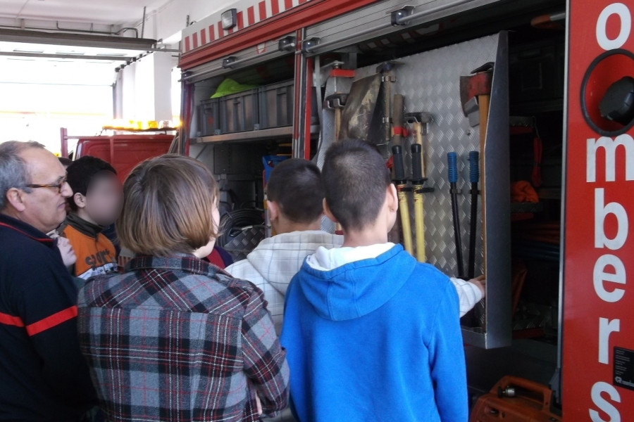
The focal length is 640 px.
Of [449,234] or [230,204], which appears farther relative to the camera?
[230,204]

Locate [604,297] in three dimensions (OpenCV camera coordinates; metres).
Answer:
(0.84, 0.25, 1.87)

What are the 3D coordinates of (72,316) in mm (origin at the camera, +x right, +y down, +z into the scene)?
(-692, 298, 1818)

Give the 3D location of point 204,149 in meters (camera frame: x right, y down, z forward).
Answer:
(-0.92, -0.50, 5.23)

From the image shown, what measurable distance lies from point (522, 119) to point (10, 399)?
2.17 meters

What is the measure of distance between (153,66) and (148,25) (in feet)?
2.25

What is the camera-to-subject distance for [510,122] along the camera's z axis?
2703 millimetres

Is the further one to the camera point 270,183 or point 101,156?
point 101,156

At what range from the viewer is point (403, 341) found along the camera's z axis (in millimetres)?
1563

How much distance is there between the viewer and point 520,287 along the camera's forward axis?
2.73 m

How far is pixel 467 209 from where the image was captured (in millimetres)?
2756

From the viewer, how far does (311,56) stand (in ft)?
11.8

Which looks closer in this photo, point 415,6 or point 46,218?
point 46,218

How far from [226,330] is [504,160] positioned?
1.53m

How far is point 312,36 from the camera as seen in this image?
3520mm

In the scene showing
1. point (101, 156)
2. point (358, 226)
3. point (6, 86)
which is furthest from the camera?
point (6, 86)

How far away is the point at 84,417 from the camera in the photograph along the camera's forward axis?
214 centimetres

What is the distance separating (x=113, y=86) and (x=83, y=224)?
40.3 feet

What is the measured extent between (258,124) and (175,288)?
314 centimetres

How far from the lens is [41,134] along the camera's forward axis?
60.3 feet

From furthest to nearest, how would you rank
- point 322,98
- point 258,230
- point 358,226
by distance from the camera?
point 258,230 > point 322,98 > point 358,226

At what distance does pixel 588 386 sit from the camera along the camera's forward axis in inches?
76.2

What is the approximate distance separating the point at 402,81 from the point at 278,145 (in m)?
2.10
